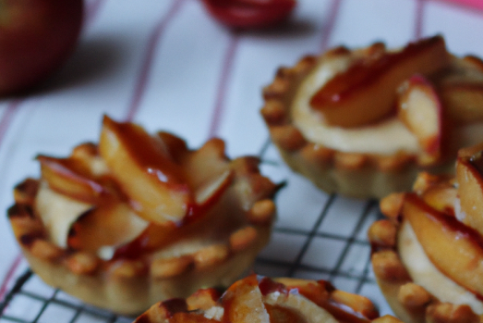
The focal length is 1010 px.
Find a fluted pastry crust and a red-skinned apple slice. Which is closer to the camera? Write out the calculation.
Fluted pastry crust: pixel (150, 265), depth: about 36.8 cm
Red-skinned apple slice: pixel (377, 82), depth: about 41.6 cm
Depths: 36.8 < 41.6
Closer to the camera: fluted pastry crust
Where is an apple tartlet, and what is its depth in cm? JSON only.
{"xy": [142, 218], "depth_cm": 37.6}
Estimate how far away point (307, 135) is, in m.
0.429
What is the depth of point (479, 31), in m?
0.522
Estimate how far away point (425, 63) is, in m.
0.425
